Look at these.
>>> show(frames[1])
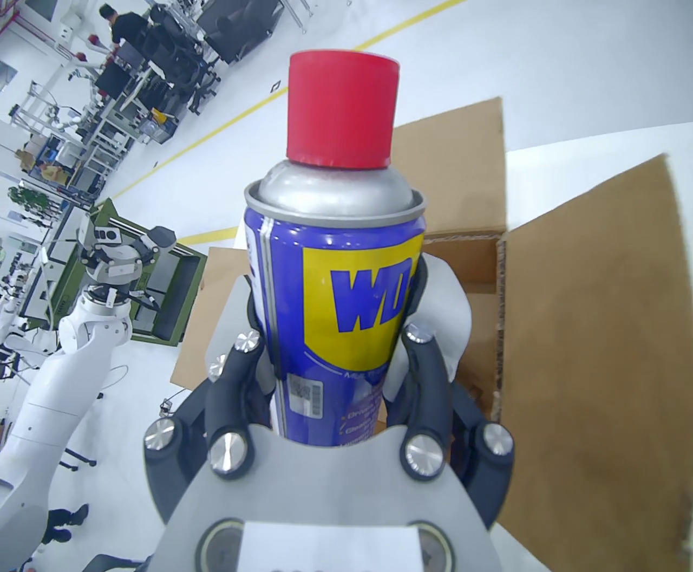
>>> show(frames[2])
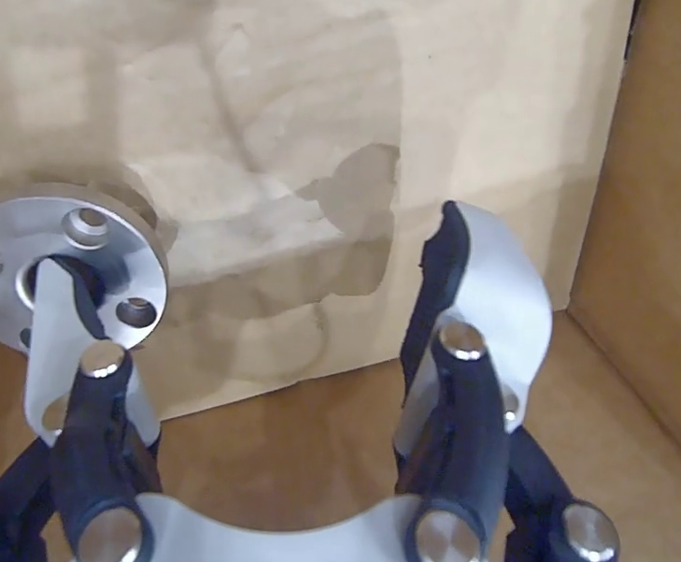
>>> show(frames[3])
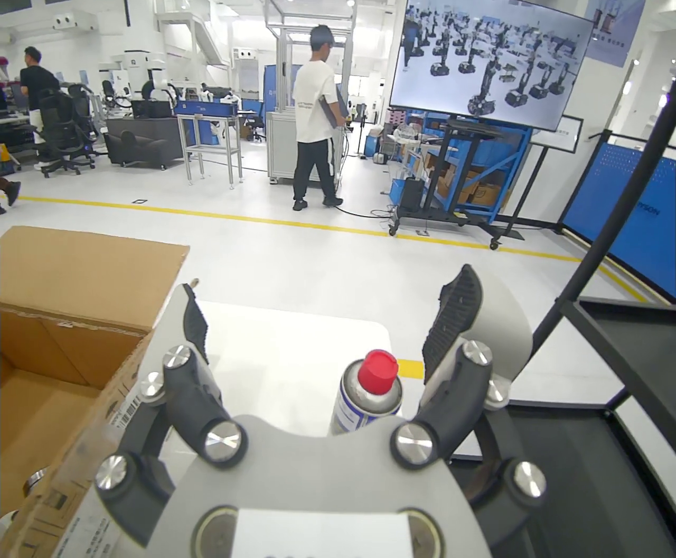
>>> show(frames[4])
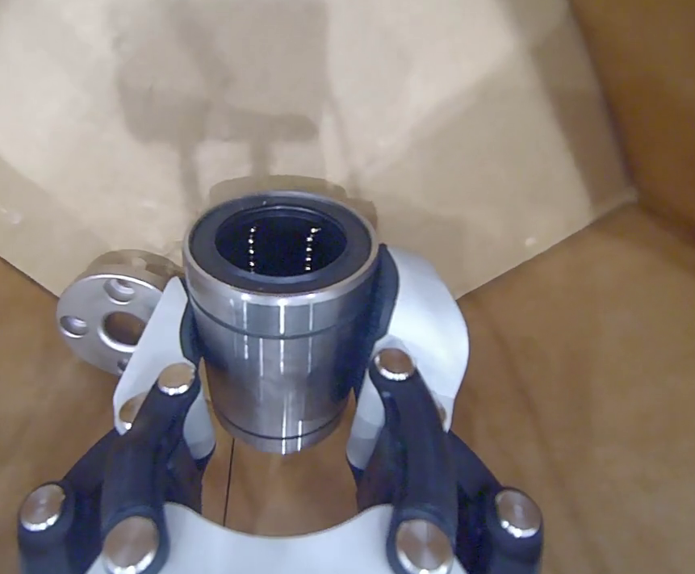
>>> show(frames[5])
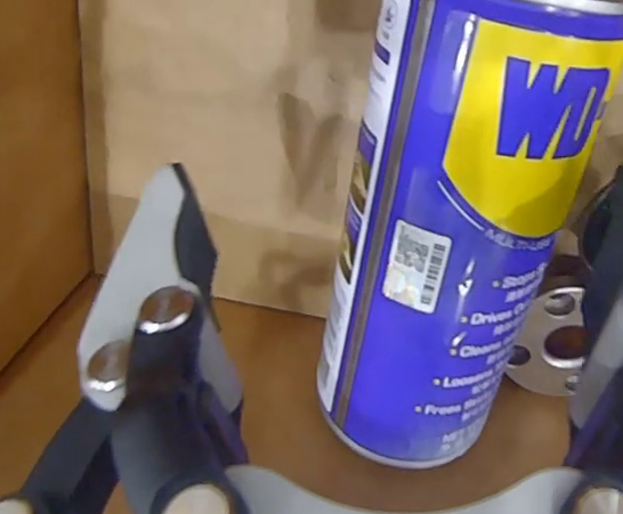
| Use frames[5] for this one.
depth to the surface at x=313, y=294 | 24.1cm |
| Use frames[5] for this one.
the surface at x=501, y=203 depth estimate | 12.5cm |
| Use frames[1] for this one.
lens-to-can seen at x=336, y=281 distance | 7.3cm |
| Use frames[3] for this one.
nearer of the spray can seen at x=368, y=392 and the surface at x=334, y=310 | The spray can seen at x=368, y=392 |
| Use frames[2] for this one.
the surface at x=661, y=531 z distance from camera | 16.9cm |
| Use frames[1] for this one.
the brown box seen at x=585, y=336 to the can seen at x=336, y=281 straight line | 15.9cm |
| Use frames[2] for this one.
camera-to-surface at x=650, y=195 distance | 16.7cm |
